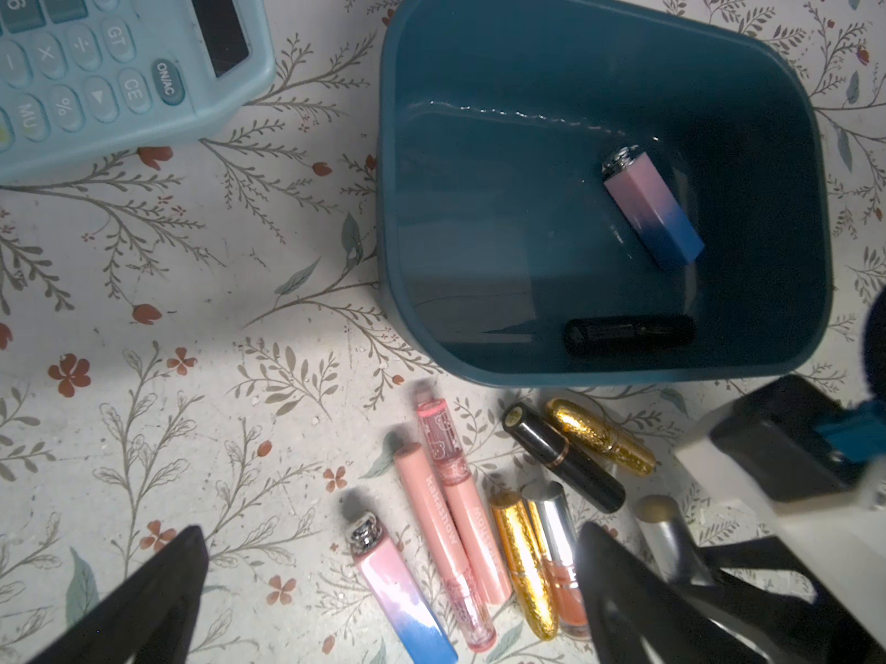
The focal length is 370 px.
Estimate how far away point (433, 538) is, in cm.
19.1
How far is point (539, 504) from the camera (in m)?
0.200
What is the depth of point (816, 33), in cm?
30.8
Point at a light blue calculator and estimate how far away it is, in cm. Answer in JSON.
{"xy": [42, 84], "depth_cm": 15.5}
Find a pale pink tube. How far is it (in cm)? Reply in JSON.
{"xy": [438, 427], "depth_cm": 19.2}
